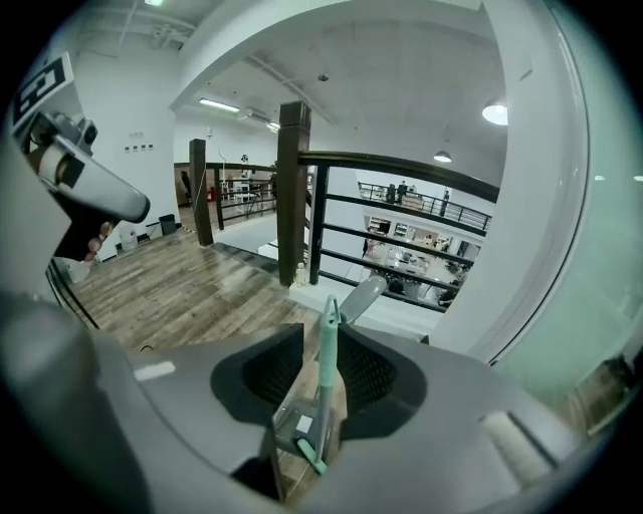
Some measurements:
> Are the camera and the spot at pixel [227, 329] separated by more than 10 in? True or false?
true
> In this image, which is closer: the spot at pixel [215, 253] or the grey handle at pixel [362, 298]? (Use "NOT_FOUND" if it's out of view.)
the grey handle at pixel [362, 298]
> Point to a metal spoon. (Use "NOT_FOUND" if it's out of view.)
NOT_FOUND
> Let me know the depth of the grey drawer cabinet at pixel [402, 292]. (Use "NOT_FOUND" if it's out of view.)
NOT_FOUND
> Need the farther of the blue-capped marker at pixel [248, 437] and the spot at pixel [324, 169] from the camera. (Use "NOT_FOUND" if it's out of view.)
NOT_FOUND
